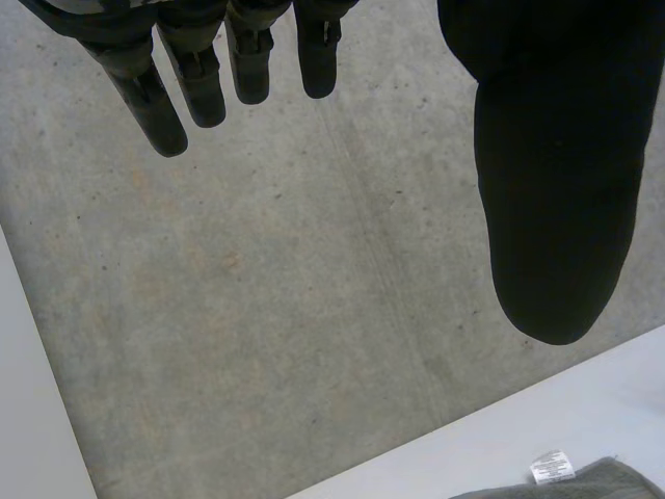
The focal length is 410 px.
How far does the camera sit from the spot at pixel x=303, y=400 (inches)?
about 27.6 in
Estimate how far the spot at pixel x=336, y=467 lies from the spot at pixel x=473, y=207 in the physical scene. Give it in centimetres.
about 52.9 cm
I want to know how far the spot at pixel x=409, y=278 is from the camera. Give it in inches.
about 29.1 in
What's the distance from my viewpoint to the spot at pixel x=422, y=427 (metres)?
about 0.728 m
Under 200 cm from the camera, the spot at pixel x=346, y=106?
yes
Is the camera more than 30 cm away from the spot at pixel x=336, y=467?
yes
